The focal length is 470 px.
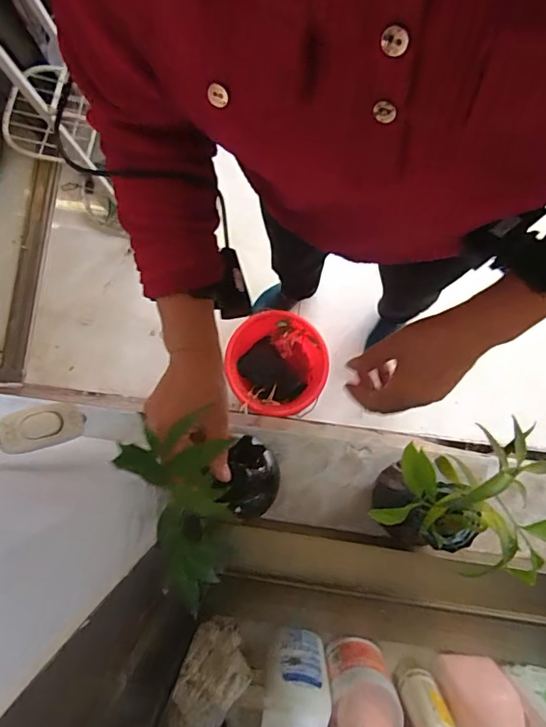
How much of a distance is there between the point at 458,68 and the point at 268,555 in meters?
0.57

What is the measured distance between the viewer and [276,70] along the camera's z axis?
0.25m

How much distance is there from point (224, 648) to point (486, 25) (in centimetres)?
49.1

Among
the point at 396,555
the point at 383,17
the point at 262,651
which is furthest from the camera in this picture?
the point at 396,555

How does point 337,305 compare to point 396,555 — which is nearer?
point 396,555

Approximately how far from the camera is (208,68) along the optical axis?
260 mm

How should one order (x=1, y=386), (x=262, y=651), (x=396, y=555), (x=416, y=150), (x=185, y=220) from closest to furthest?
(x=416, y=150) → (x=185, y=220) → (x=262, y=651) → (x=396, y=555) → (x=1, y=386)

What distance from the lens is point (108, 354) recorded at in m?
1.38

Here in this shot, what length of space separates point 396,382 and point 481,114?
9.89 inches

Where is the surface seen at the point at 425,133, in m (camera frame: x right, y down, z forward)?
(0.081, -0.122, 0.247)

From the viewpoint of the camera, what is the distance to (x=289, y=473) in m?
0.56

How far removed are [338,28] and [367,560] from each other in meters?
0.59

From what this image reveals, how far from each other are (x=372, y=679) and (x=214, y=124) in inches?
19.05

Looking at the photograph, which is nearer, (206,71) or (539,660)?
(206,71)

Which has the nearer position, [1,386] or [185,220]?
[185,220]

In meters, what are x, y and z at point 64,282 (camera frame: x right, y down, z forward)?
(-0.625, -0.241, 1.398)

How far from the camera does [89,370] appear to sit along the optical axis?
1.36m

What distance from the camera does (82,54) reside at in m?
0.32

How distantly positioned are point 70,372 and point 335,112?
126.7 centimetres

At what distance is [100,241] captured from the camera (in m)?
1.44

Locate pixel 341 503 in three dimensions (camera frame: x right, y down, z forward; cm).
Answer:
(8.1, 16.5, 55.2)

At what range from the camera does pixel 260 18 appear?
22.6 centimetres

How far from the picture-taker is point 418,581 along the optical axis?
594 mm
